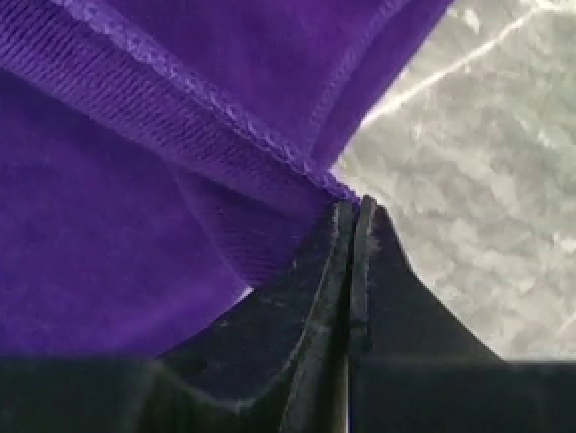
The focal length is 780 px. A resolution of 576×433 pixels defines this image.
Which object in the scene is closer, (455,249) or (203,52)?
(203,52)

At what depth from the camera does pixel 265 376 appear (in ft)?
0.243

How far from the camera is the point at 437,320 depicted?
9.0cm

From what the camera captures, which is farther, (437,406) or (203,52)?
(203,52)

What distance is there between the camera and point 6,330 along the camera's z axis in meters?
0.242

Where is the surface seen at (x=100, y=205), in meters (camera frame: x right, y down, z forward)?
(-0.054, -0.004, 0.238)

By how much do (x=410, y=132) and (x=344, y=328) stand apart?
194 millimetres

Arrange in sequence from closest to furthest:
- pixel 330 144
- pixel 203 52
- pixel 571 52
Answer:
pixel 203 52 → pixel 330 144 → pixel 571 52

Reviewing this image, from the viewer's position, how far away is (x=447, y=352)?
0.080 metres

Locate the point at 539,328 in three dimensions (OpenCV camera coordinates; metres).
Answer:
(0.105, 0.047, 0.321)

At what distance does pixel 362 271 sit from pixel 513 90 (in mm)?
206

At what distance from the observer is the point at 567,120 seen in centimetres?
30.2

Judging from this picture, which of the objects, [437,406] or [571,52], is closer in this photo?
[437,406]

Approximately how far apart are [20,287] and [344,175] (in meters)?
0.110

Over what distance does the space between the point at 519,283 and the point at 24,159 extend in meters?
0.192

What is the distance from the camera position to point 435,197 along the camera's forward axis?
11.47 inches

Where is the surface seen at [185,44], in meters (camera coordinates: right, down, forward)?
(-0.030, -0.052, 0.234)

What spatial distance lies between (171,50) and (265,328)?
159 mm

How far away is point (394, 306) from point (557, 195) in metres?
0.236

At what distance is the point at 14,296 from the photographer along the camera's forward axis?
240 millimetres

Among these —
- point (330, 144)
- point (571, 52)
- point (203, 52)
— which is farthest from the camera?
point (571, 52)

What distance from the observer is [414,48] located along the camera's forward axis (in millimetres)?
272

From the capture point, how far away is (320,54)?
0.820 ft
